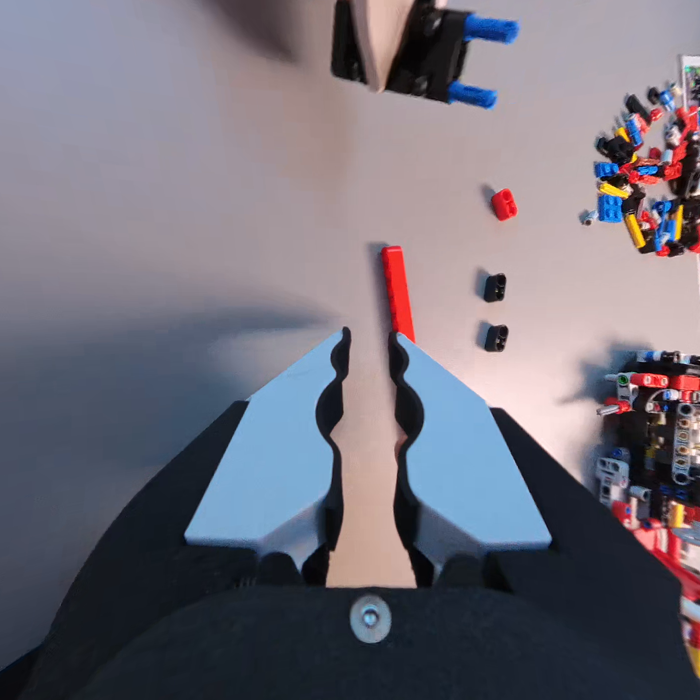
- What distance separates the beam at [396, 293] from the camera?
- 0.170 m
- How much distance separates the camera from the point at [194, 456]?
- 0.081 m
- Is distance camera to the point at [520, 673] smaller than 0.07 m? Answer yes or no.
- Yes
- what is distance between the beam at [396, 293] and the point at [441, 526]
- 0.121 m
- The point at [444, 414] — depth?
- 0.089 m
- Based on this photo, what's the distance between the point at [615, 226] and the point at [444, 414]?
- 0.229 m
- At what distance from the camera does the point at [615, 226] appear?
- 0.230 m
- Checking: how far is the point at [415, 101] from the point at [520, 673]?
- 0.215 m
